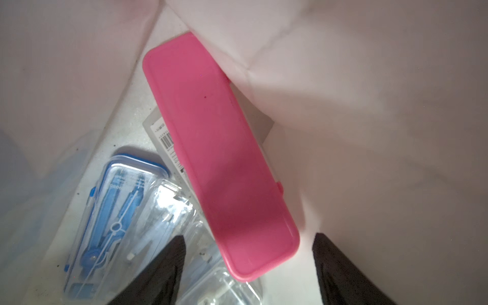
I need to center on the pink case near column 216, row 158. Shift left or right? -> left
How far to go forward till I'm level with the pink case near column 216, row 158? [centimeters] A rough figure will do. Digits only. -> 2
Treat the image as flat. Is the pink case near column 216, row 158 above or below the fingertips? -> above
